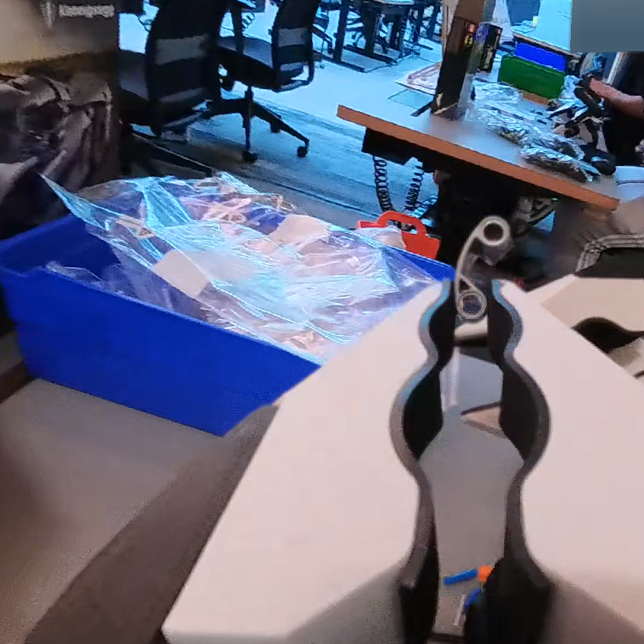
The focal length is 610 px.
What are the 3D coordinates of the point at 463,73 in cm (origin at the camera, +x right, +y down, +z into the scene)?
(40.2, -69.0, 168.1)

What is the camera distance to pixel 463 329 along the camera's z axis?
0.188 meters

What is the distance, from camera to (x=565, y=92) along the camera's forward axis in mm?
2707

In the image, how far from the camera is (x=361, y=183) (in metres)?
3.371

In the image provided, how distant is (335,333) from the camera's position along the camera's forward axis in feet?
1.429

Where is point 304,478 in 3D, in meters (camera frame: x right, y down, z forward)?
(-0.001, 0.021, 0.084)

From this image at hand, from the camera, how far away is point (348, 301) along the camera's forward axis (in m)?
0.461

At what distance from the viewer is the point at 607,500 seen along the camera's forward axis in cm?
7.1

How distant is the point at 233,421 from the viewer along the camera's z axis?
0.467 m

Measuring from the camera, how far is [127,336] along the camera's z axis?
17.85 inches

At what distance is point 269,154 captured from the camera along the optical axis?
3506mm

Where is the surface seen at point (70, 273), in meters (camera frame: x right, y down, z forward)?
(-0.162, -0.032, 0.479)
